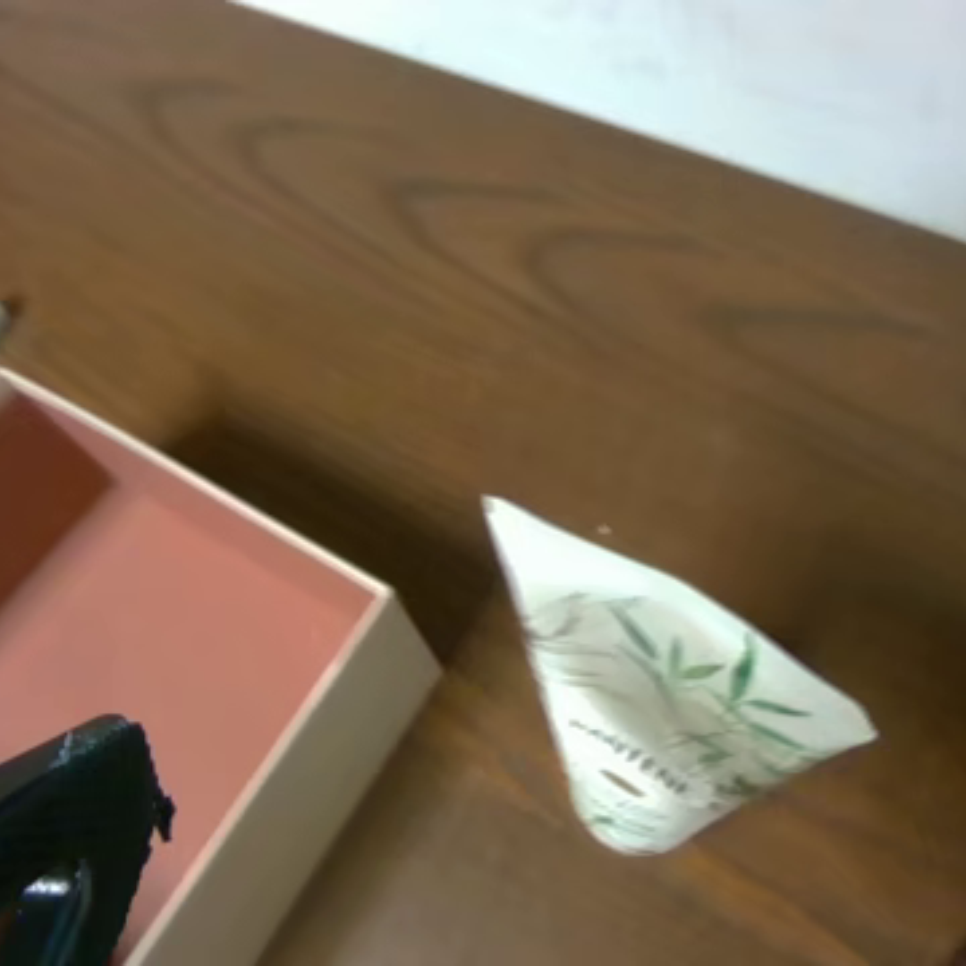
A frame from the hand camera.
Am I, at my fingertips, closer than 4 cm to the leaf-printed pouch at pixel (690, 715)? (yes/no) -> No
